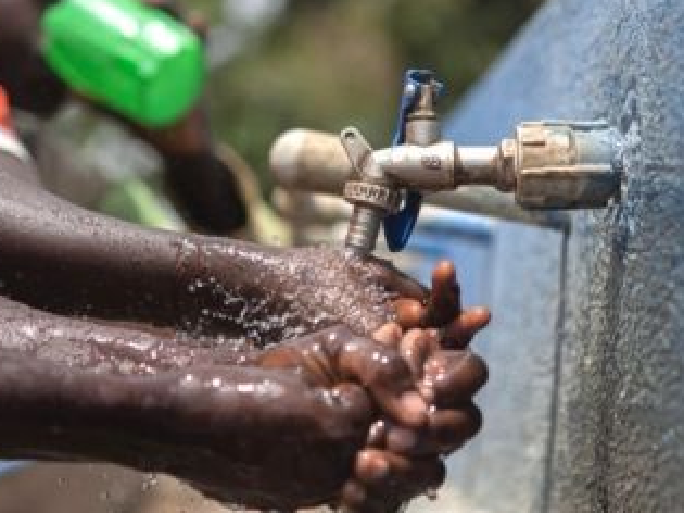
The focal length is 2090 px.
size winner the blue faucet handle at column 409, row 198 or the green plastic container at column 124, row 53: green plastic container
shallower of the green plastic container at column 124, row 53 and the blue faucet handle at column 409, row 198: blue faucet handle
